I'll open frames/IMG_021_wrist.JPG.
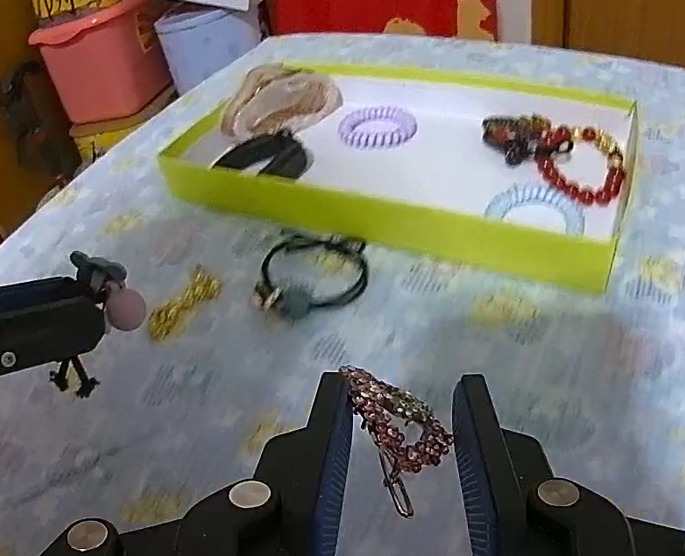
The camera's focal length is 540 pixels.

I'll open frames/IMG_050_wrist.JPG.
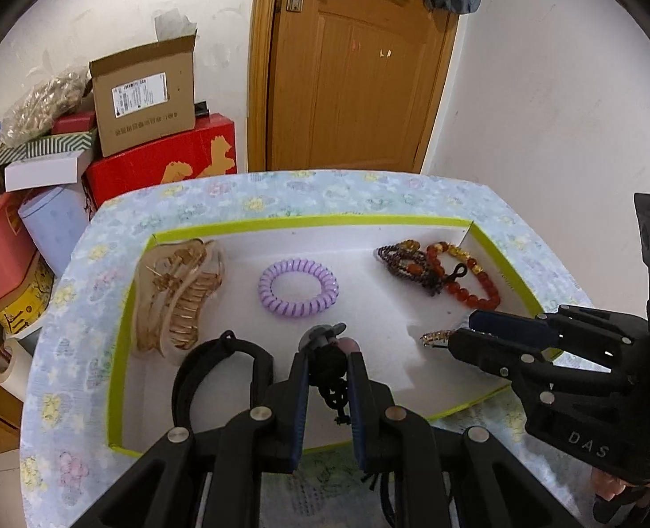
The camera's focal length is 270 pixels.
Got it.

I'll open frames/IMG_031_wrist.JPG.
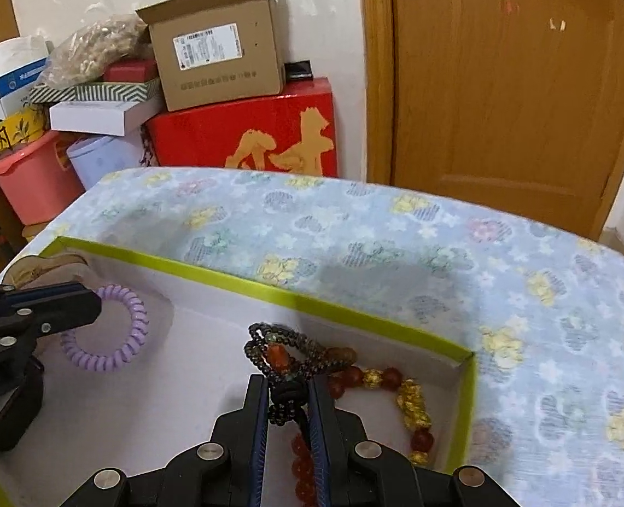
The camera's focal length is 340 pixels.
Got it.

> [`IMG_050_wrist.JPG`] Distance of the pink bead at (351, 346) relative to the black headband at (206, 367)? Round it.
About 0.08 m.
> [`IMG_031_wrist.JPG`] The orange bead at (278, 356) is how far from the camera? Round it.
About 0.13 m.
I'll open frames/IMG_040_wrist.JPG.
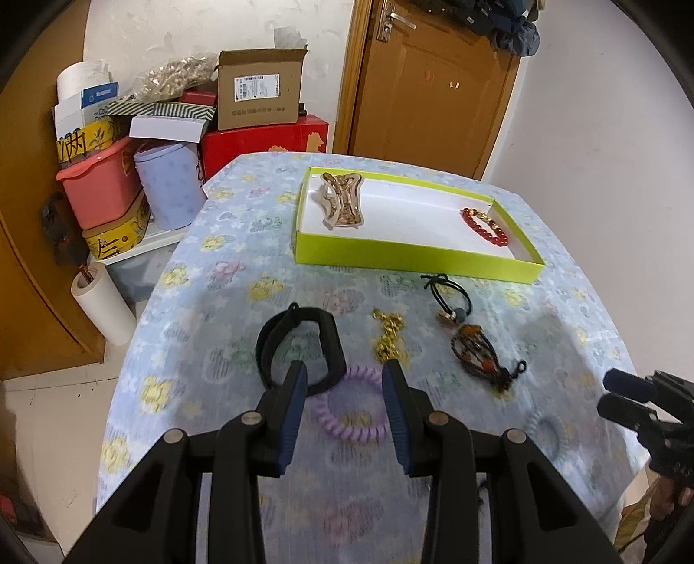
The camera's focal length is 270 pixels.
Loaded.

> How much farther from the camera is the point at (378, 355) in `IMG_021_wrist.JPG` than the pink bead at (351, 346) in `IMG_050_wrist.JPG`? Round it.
0.11 m.
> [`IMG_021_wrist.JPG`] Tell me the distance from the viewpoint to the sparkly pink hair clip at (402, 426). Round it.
About 0.12 m.
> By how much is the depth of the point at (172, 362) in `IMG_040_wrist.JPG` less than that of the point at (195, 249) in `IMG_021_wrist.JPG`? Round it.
0.15 m.
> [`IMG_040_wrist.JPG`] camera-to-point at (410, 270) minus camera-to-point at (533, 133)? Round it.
About -0.70 m.
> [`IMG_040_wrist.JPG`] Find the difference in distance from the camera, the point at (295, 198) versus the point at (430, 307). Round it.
About 0.09 m.
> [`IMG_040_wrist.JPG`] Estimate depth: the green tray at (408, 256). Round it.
About 0.23 m.
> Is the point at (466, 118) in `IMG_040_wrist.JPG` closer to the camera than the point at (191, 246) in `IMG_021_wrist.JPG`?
No.
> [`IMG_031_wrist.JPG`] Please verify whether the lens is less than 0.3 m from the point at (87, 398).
Yes.
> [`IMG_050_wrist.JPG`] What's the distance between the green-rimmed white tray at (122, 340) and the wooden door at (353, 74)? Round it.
About 1.02 m.
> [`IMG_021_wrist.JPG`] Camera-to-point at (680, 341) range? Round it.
About 0.20 m.
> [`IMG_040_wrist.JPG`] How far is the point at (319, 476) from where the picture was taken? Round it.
About 0.13 m.
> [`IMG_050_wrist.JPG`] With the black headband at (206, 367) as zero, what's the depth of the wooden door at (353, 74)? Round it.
About 0.68 m.
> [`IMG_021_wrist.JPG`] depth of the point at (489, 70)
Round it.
About 0.42 m.
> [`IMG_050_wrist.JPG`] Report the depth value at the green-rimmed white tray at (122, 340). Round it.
About 0.11 m.
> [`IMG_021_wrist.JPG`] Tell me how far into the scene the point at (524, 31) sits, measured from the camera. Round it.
About 0.97 m.
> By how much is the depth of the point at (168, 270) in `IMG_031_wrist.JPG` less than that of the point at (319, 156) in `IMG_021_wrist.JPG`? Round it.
0.18 m.
